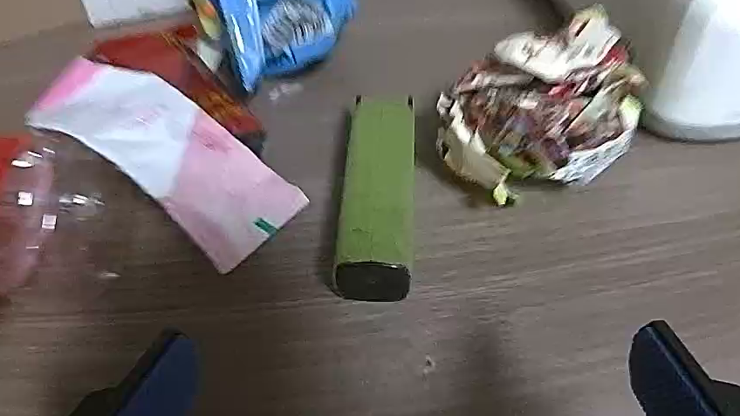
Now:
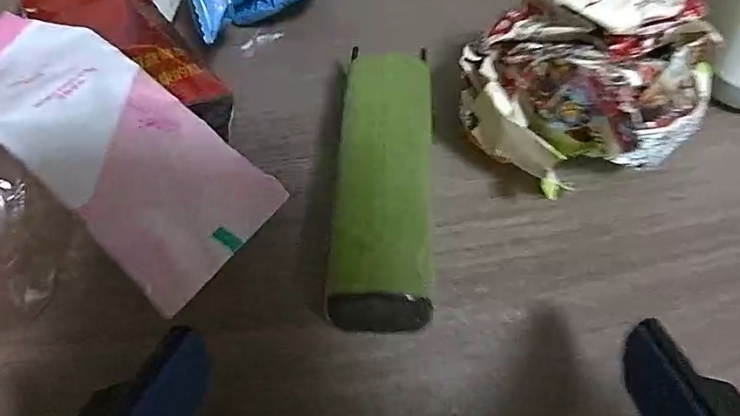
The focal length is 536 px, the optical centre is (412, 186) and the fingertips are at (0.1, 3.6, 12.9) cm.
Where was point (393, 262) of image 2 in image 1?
[381, 242]
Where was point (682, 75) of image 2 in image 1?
[605, 109]
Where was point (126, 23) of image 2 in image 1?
[183, 72]
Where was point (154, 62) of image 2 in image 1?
[208, 103]
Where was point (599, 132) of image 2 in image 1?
[536, 154]
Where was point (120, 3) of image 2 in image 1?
[177, 57]
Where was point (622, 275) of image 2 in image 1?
[563, 265]
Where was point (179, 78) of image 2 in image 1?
[226, 116]
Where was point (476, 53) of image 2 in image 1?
[448, 98]
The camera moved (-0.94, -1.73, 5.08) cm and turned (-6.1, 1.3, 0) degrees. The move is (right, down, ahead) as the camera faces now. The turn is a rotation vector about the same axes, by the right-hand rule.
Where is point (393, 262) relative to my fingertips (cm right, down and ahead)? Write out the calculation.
Same point in image 1: (381, 242)
Lens distortion: small
Corrected for the turn = (381, 242) rotated by (6.1, -1.3, 0) degrees = (369, 185)
Disparity in y = 185 − 262 = -77 px
Pixels from centre = 185 − 186 = -1 px
Depth = (focal length × move down − pixels from centre × move ahead) / disparity = (536 × (-1.73) − (-1) × 5.08) / (-77) = (-927.28 − (-5.08)) / (-77) = -922.2 / (-77) = 12.0 cm
Right of the camera = (x − centre x) × depth / focal length = (393 − 412) × 12.0 / 536 = -0.4 cm
Down from the camera = (y − centre y) × depth / focal length = (262 − 186) × 12.0 / 536 = 1.7 cm
From the fingertips = (right, down, depth) − fingertips = (-0.4, 1.7, 12.0) − (0.1, 3.6, 12.9) = (-0.5, -1.9, -0.9) cm
If I closed now, would that point be between the fingertips? no
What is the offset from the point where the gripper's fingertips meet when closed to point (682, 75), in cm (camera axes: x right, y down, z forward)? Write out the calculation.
Same point in image 1: (605, 109)
Lens distortion: too large to triangulate
Depth by eye ≈ 14.0 cm
Right of the camera ≈ 7.9 cm
Down from the camera ≈ -3.3 cm
From the fingertips = (right, down, depth) − fingertips = (7.9, -3.3, 14.0) − (0.1, 3.6, 12.9) = (7.8, -6.9, 1.1) cm
If I closed now, would that point be between the fingertips? no
